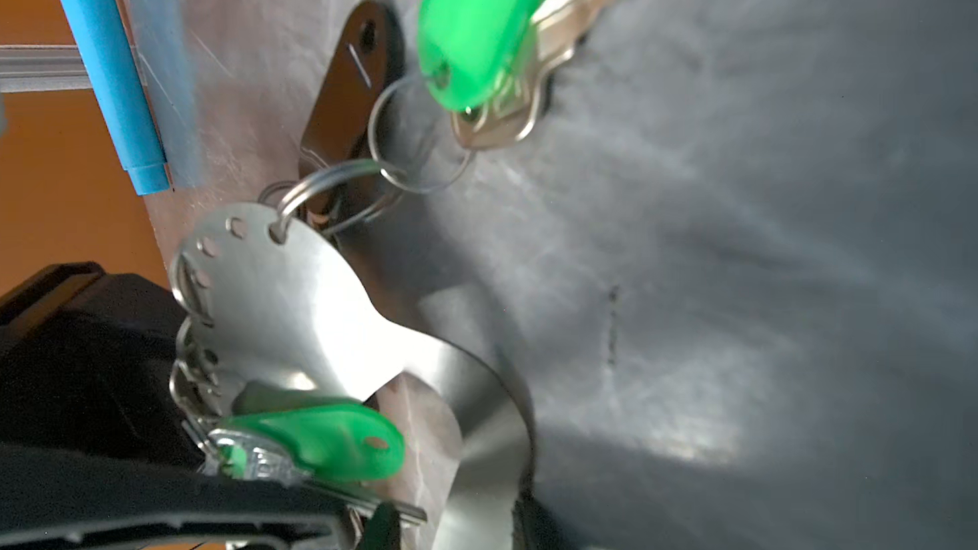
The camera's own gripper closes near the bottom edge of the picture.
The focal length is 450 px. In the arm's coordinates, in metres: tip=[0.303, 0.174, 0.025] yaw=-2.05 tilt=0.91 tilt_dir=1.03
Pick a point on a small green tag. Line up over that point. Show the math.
Small green tag: at (323, 438)
Going straight down, the gripper lands at: (475, 506)
Gap right in the image ≈ -0.024 m
Gap up in the image ≈ 0.012 m
Image right, in the arm's axes = (cos(yaw), sin(yaw)) = (cos(-2.05), sin(-2.05)) = (-0.461, -0.887)
Image up, in the arm's axes = (-sin(yaw), cos(yaw)) = (0.887, -0.461)
Move = gap right × image right + gap up × image up = -0.024 × (-0.461, -0.887) + 0.012 × (0.887, -0.461) = (0.022, 0.016) m
Goal = tip + move = (0.303, 0.174) + (0.022, 0.016) = (0.325, 0.190) m
Length of the move = √(0.022² + 0.016²) = 0.027 m
Lined up already (within 0.02 m)? 0.027 ≥ 0.02, so no
